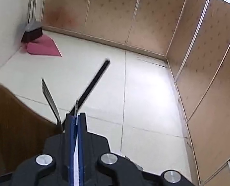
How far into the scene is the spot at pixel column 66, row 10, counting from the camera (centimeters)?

Around 153.4 cm.

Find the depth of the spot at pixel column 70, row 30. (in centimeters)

Around 164.5 cm.

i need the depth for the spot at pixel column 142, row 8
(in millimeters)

Around 1490 mm.

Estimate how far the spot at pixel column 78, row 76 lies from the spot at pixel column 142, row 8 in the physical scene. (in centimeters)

Around 75.7 cm.

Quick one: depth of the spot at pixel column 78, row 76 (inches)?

Around 49.3 in.

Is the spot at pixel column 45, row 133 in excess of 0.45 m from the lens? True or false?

False.

